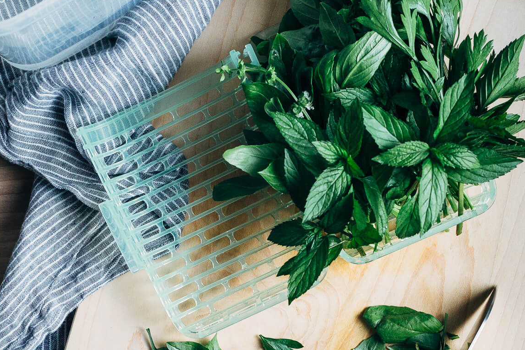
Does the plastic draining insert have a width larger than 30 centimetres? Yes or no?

No

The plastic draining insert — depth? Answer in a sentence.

From the viewpoint of this photo, the plastic draining insert is 57.9 centimetres away.

